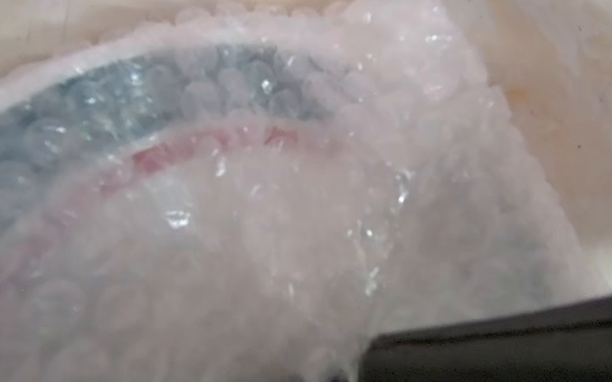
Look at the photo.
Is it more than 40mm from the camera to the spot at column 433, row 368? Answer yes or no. Yes.
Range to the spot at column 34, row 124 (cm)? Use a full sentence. The camera sees the spot at column 34, row 124 at a depth of 8.5cm.
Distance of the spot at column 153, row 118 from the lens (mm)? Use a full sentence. The spot at column 153, row 118 has a depth from the camera of 96mm.
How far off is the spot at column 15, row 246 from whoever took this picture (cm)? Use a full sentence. In this image, the depth of the spot at column 15, row 246 is roughly 8.4cm.
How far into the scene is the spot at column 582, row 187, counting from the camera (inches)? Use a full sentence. The spot at column 582, row 187 sits 6.9in from the camera.
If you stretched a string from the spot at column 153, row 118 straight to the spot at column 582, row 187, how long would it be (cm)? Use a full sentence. The Euclidean distance from the spot at column 153, row 118 to the spot at column 582, row 187 measures 17.8cm.
